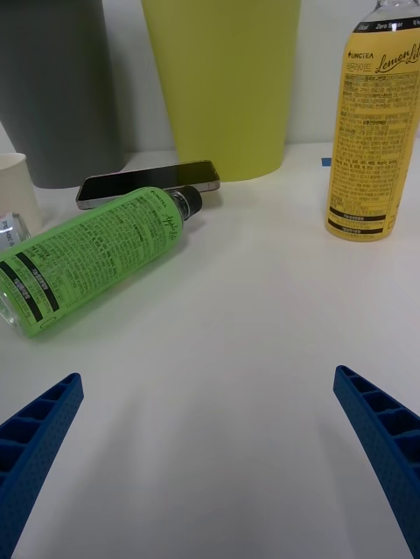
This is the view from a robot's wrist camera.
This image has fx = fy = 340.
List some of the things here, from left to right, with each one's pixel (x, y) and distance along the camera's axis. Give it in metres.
white paper cup: [17, 189]; 0.352 m
green bottle: [44, 279]; 0.235 m
dark gray bin: [58, 105]; 0.457 m
black smartphone: [96, 190]; 0.391 m
yellow-green bin: [225, 67]; 0.389 m
yellow bottle: [378, 116]; 0.255 m

